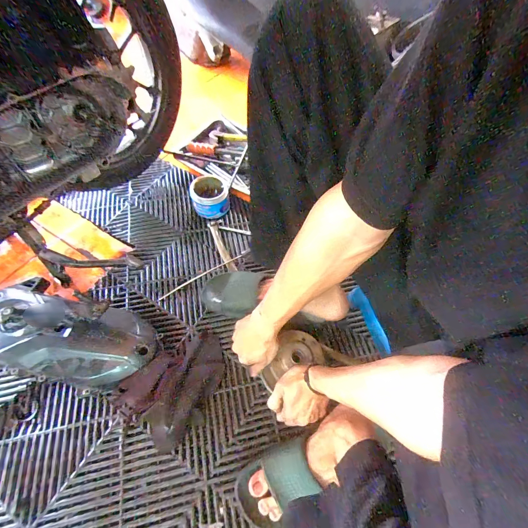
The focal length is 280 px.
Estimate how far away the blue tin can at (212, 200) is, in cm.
79.0
